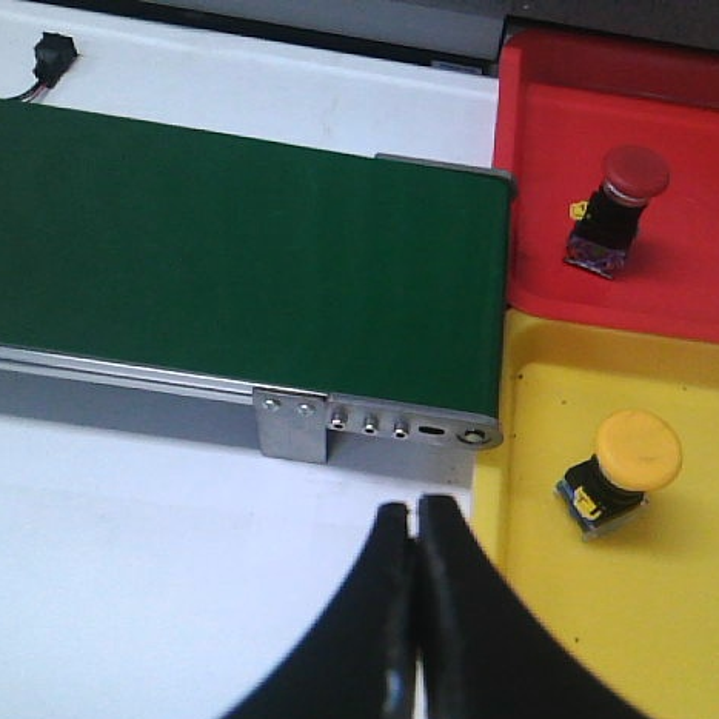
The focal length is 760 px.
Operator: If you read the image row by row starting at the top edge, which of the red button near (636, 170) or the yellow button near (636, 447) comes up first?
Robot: The red button.
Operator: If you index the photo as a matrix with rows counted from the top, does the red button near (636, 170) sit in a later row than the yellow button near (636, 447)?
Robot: No.
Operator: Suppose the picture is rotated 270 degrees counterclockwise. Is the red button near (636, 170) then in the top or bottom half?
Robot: Bottom.
